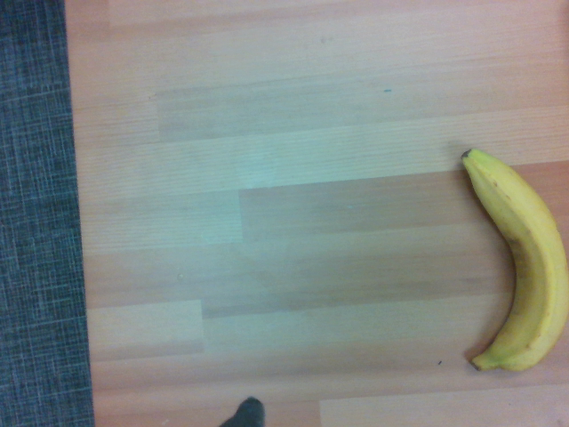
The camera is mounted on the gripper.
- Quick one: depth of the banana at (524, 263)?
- The depth is 401 mm.
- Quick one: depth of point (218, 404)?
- The depth is 423 mm.
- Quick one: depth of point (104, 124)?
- The depth is 438 mm.
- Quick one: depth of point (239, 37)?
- The depth is 436 mm.
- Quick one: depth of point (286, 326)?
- The depth is 424 mm.
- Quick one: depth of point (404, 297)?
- The depth is 421 mm.
